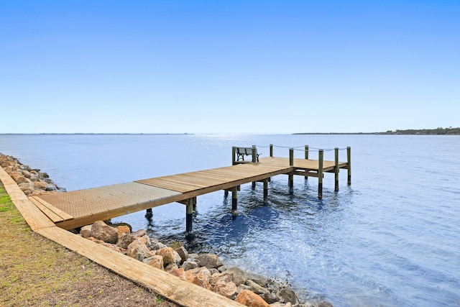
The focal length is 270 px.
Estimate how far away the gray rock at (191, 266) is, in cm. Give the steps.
Edge pixels: (181, 267), (197, 263)
Physical size ≈ 33.2 cm
Size in pixels = √((197 − 181)² + (267 − 263)²) = 16 px
Distance from the camera = focal length × physical size ÷ size in pixels = 270 × 33.2 ÷ 16 = 560.2 cm
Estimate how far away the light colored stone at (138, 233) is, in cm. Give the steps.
Edge pixels: (131, 235), (146, 230)
Physical size ≈ 38.0 cm
Size in pixels = √((146 − 131)² + (235 − 230)²) = 16 px
Distance from the camera = focal length × physical size ÷ size in pixels = 270 × 38.0 ÷ 16 = 641.2 cm
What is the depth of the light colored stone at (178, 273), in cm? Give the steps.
Edge pixels: (169, 270), (185, 278)
Physical size ≈ 28.8 cm
Size in pixels = √((185 − 169)² + (278 − 270)²) = 18 px
Distance from the camera = focal length × physical size ÷ size in pixels = 270 × 28.8 ÷ 18 = 432.0 cm
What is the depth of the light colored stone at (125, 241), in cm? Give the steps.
Edge pixels: (131, 234), (119, 247)
Physical size ≈ 34.8 cm
Size in pixels = √((131 − 119)² + (247 − 234)²) = 18 px
Distance from the camera = focal length × physical size ÷ size in pixels = 270 × 34.8 ÷ 18 = 522.0 cm
